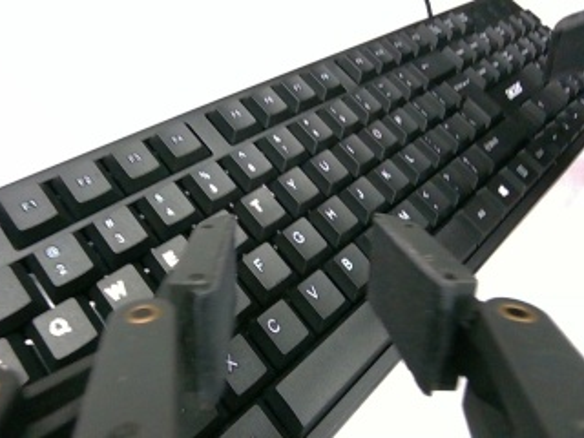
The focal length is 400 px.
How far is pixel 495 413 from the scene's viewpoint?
62 millimetres

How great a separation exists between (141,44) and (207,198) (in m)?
0.115

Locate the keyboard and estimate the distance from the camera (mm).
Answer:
[296,183], 159 mm

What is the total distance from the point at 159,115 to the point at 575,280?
0.738 ft

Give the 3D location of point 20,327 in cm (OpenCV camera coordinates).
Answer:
(-7.7, 3.1, 10.8)

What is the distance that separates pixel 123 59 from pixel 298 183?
0.116 metres

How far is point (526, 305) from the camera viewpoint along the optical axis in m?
0.071

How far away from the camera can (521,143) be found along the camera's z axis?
0.742 ft

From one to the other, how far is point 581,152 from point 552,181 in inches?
2.98

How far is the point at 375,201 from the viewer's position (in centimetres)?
16.7

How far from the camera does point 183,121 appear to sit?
160 millimetres

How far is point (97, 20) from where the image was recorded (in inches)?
8.03

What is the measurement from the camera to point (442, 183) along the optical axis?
0.187 meters

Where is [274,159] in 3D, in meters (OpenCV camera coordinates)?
(-0.007, -0.025, 0.165)

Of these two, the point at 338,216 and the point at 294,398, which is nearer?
the point at 294,398

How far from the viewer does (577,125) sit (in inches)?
10.03

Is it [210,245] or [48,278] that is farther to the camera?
[48,278]
